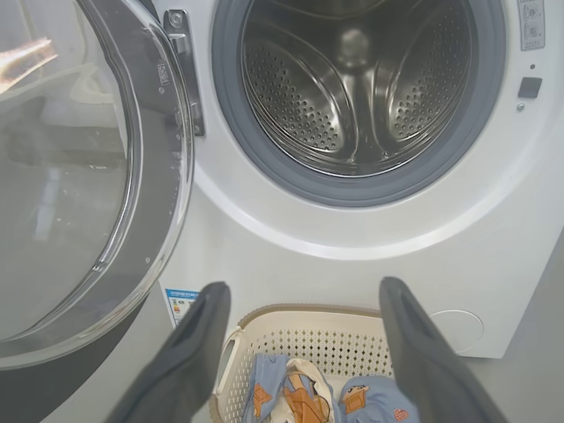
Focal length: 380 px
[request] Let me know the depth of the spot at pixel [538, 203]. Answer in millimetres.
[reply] Approximately 448 millimetres.
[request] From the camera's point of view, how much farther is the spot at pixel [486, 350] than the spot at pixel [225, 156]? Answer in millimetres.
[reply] Approximately 89 millimetres.
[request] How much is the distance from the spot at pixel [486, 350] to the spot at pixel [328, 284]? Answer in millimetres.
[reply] Approximately 294 millimetres.
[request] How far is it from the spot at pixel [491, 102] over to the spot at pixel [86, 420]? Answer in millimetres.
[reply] Approximately 705 millimetres.
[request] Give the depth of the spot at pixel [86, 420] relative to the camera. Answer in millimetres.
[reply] Approximately 571 millimetres.
